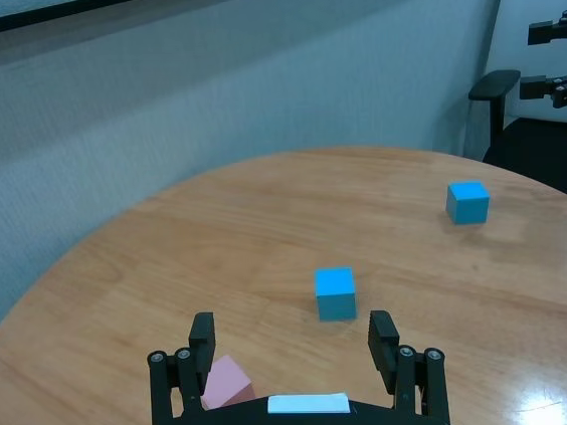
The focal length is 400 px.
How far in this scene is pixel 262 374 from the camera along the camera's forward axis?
0.290m

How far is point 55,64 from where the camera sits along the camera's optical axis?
16.46 inches

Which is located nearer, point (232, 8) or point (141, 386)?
point (141, 386)

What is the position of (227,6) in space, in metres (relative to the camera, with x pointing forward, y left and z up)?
(0.555, 0.079, 0.292)

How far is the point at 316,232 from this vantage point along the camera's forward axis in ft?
1.389

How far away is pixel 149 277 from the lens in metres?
0.402

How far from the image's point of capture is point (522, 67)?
117.8 centimetres

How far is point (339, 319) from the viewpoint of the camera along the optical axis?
32.1cm

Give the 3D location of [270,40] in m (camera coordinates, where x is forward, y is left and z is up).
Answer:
(0.630, 0.020, 0.275)

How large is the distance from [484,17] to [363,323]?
4.087 ft

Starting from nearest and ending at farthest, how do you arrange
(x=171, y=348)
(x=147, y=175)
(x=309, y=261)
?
1. (x=171, y=348)
2. (x=309, y=261)
3. (x=147, y=175)

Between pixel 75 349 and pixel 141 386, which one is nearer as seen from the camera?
pixel 141 386

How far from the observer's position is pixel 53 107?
429mm

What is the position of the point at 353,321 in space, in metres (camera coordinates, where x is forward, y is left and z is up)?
(0.319, -0.056, -0.087)

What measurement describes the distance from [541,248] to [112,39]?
49.9 centimetres

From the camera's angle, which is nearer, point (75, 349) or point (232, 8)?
point (75, 349)

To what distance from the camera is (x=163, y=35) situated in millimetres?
498

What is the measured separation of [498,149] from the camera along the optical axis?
1.152 m

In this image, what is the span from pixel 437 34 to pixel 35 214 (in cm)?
101.2

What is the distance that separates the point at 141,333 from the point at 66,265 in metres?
0.166

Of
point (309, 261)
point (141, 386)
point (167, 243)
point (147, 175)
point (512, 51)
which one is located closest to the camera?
point (141, 386)

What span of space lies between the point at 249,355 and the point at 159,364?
17.6 cm

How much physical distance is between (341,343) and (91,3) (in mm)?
415
